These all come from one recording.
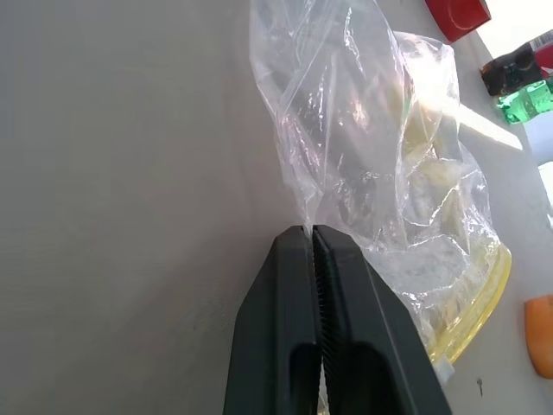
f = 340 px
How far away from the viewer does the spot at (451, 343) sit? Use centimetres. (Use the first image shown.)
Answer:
13.4 cm
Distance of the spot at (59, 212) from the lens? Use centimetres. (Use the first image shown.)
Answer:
6.9 cm
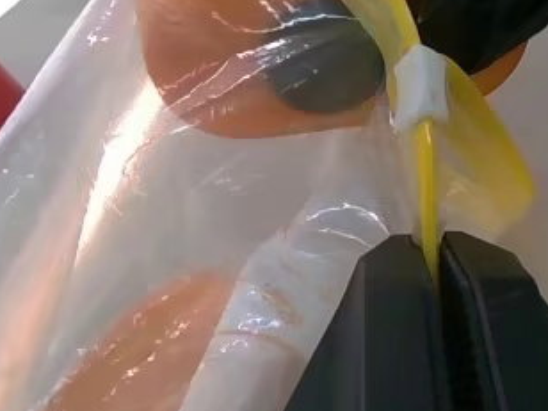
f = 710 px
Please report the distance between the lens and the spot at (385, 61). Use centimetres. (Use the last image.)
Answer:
10.7 cm
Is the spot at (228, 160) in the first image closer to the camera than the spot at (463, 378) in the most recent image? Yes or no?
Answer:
no
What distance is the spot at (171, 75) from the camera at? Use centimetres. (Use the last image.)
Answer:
13.2 cm
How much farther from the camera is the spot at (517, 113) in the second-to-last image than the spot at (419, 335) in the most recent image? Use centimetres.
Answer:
49.6 cm
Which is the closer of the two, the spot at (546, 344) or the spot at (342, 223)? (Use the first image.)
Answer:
the spot at (342, 223)
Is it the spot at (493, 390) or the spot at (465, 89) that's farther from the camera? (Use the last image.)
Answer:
the spot at (465, 89)
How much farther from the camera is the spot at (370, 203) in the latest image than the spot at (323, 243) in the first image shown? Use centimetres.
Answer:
4.9 cm
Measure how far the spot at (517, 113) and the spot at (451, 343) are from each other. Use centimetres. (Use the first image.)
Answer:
58.8 cm
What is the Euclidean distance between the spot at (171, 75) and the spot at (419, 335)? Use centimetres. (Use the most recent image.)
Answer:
8.0 cm
